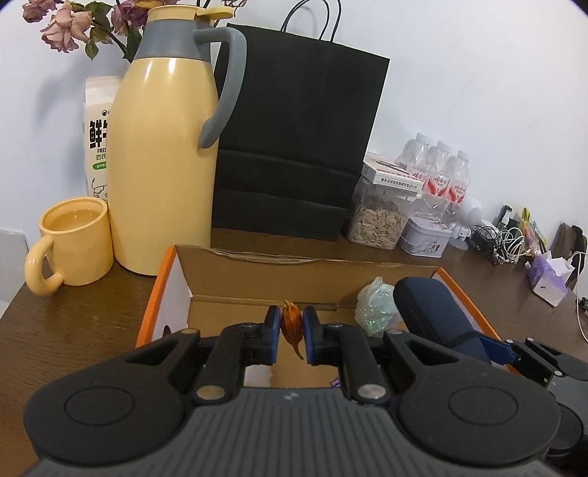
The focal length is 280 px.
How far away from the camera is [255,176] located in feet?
1.358

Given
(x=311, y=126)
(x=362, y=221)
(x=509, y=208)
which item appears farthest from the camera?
(x=509, y=208)

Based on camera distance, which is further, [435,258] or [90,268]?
[435,258]

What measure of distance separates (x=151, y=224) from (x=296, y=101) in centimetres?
26.4

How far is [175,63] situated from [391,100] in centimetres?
42.8

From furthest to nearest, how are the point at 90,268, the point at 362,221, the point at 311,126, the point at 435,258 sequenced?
the point at 435,258
the point at 362,221
the point at 311,126
the point at 90,268

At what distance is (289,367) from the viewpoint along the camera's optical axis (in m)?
0.243

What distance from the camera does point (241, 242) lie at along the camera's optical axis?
42.4 centimetres

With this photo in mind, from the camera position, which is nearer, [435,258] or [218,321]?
[218,321]

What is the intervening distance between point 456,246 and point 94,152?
76.2cm

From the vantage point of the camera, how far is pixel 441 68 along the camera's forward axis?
0.435m

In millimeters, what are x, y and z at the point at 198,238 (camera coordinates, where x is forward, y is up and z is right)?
(322, 9, -115)

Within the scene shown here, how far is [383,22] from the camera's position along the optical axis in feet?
1.249

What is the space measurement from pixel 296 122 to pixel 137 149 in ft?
0.776

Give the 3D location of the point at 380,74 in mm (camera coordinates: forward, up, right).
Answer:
(338, 255, 132)

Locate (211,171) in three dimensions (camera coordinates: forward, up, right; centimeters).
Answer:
(29.6, 8.5, -9.2)

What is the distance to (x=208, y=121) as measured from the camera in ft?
0.772

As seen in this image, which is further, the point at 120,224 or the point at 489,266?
the point at 489,266

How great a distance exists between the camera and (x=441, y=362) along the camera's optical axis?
74mm

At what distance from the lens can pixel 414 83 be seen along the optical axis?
0.454 m

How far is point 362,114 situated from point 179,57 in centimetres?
27.3

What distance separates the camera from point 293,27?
1.245ft

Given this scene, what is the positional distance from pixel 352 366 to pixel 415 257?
0.482 metres
